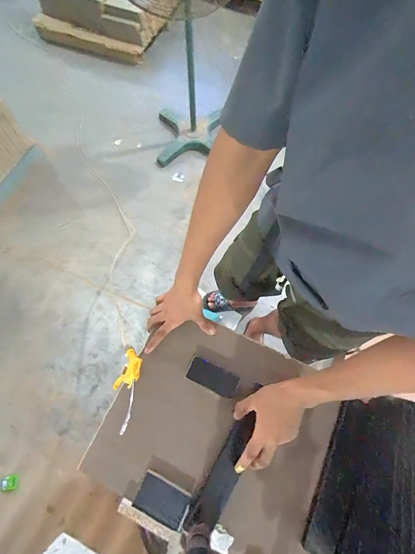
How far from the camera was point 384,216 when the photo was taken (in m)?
0.230

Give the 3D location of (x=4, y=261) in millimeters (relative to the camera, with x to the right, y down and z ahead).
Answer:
(-1079, -84, 1460)

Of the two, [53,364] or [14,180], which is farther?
[14,180]

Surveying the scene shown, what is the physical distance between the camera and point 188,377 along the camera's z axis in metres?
0.585

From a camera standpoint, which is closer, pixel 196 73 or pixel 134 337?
pixel 134 337

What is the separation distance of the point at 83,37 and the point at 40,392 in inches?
84.40

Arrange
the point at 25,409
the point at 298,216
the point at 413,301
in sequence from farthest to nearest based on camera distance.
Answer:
the point at 25,409 → the point at 298,216 → the point at 413,301

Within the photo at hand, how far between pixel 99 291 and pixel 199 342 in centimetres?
106.3

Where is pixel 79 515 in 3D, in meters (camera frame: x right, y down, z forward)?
(-0.551, 1.023, 1.181)

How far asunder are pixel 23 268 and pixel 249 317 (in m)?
1.239

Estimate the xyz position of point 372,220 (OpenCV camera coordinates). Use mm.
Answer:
(144, -49, 240)

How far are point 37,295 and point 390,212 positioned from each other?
5.168 feet

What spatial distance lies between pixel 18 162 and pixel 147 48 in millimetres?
1544

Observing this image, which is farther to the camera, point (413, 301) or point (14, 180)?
point (14, 180)

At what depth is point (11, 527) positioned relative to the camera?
3.838 feet

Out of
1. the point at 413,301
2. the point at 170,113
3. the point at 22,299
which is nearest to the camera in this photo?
the point at 413,301

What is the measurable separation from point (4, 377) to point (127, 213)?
109.2cm

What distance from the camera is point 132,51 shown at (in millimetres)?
2065

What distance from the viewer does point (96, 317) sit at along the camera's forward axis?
4.668 feet

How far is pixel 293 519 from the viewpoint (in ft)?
1.712

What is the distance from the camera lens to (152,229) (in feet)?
5.319

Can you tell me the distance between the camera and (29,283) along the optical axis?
1.436 m

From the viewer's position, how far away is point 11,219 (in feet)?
5.180
